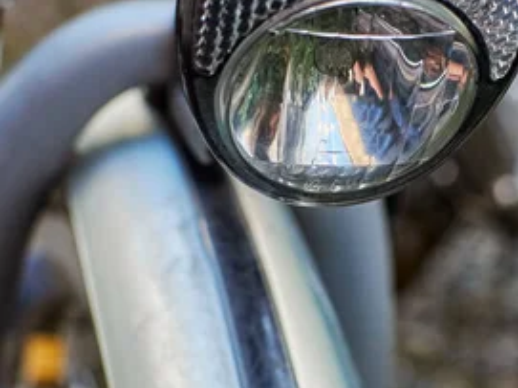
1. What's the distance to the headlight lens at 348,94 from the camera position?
44.0 centimeters
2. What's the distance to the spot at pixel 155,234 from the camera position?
52.1 centimeters
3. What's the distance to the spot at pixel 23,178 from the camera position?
56.4 centimeters
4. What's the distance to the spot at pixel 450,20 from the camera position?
42.9 centimeters
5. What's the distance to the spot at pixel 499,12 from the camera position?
43.3 centimeters
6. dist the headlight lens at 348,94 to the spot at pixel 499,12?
3.6 centimeters
